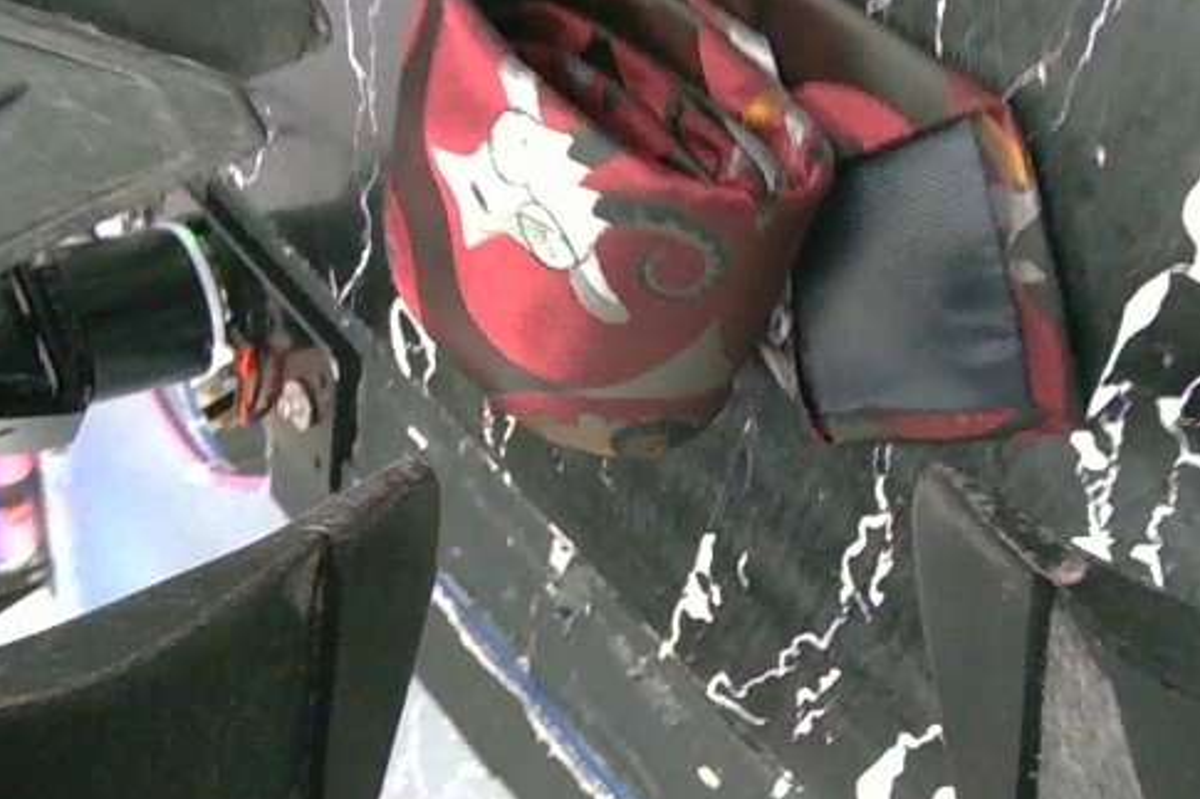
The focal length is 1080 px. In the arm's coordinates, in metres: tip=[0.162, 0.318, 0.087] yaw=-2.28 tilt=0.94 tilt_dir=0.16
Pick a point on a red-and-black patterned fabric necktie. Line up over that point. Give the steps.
Red-and-black patterned fabric necktie: pixel (706, 186)
Spot straight below the gripper: (938, 377)
Offset right in the image ≈ -0.020 m
Offset up in the image ≈ 0.036 m
Image right, in the arm's axes = (cos(yaw), sin(yaw)) = (cos(-2.28), sin(-2.28)) = (-0.651, -0.759)
Image up, in the arm's axes = (-sin(yaw), cos(yaw)) = (0.759, -0.651)
Move = offset right × image right + offset up × image up = -0.020 × (-0.651, -0.759) + 0.036 × (0.759, -0.651) = (0.040, -0.008) m
Goal = tip + move = (0.162, 0.318) + (0.040, -0.008) = (0.202, 0.310) m
Length of the move = √(0.040² + (-0.008)²) = 0.041 m
Lined up before the move (within 0.02 m)? 0.041 ≥ 0.02, so no
